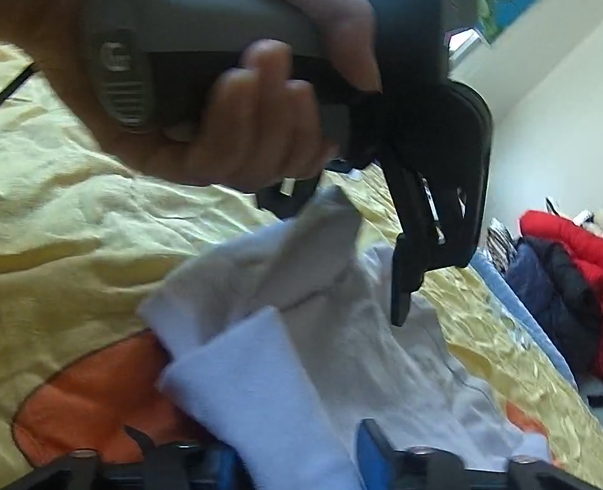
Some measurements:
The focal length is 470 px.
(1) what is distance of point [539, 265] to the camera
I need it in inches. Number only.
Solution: 57.7
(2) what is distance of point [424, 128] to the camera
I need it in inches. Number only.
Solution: 7.4
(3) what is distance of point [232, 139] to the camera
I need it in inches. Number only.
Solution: 4.9
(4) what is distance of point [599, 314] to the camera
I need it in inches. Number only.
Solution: 52.3
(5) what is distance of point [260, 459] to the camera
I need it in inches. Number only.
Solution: 4.3
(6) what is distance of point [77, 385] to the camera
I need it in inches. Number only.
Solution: 4.7
